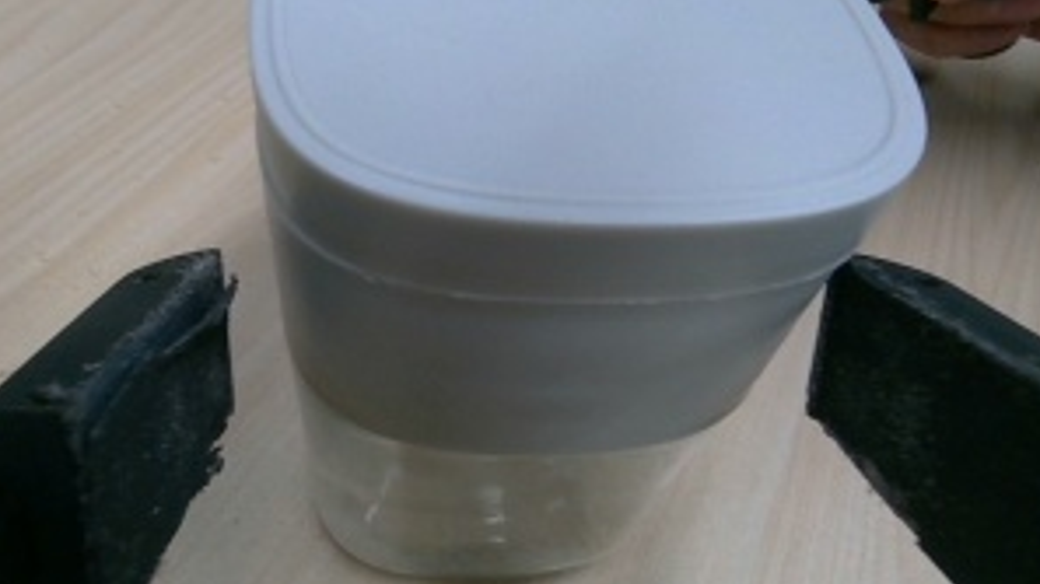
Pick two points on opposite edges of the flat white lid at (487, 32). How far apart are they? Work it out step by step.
True span ≈ 7.9 cm
Edge pixels: (257, 52), (861, 2)
Span in the image = √((861 - 257)² + (52 - 2)²) = 606 px
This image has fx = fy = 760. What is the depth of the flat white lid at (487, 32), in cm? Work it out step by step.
Distance = focal length · true span / span in the image = 760 · 7.9 / 606 = 9.9 cm
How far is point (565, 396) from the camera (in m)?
0.095
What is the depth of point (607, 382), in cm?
9.3
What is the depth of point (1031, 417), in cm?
6.7
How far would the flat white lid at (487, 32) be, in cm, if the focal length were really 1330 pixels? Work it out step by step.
Distance = focal length · true span / span in the image = 1330 · 7.9 / 606 = 17.3 cm
